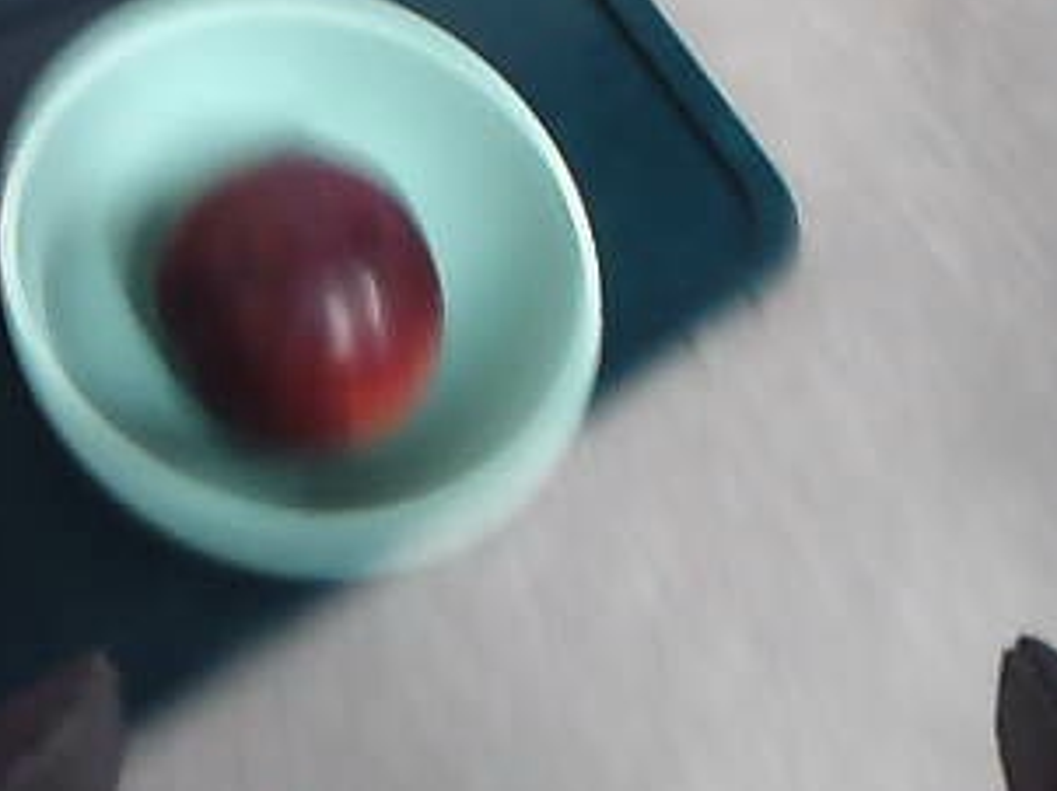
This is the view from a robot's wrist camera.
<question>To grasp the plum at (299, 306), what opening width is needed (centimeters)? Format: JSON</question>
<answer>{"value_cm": 5.8}</answer>
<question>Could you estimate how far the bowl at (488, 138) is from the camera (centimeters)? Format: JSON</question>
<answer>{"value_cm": 35.9}</answer>
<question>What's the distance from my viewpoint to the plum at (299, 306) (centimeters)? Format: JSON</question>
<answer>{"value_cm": 32.3}</answer>
